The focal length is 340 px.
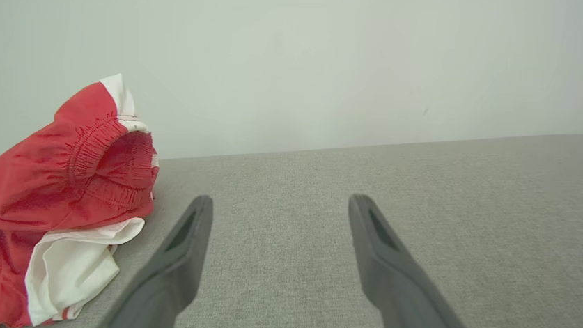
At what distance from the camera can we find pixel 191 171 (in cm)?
43.5

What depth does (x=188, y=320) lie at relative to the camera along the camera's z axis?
0.734 feet

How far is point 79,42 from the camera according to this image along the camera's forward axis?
0.59 meters

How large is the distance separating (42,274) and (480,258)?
32.5 centimetres

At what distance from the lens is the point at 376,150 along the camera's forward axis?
1.482ft

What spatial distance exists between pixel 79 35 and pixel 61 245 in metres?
0.49

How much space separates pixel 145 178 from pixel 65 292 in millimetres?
109

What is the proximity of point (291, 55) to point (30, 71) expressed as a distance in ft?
1.58

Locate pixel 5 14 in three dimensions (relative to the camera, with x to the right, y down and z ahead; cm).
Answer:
(-49.8, -26.2, 56.8)

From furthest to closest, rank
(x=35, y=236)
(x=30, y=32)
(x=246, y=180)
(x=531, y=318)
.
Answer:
(x=30, y=32), (x=246, y=180), (x=35, y=236), (x=531, y=318)

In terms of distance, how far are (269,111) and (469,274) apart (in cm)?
46.9

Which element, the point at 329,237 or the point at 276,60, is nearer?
the point at 329,237

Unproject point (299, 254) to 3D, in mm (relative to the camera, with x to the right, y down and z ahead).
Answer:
(6, 75, 271)

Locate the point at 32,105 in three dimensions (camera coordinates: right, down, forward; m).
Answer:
(-0.501, -0.115, 0.627)

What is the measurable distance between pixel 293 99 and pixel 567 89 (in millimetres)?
503

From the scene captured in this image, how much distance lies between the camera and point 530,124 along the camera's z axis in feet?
2.15

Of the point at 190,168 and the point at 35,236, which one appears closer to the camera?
the point at 35,236

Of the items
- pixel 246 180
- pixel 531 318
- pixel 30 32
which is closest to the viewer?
pixel 531 318

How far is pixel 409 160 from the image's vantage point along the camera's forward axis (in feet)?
1.36

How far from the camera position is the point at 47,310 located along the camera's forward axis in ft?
0.69

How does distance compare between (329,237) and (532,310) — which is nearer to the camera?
(532,310)

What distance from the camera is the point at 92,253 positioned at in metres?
0.26

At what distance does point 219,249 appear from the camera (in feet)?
0.94
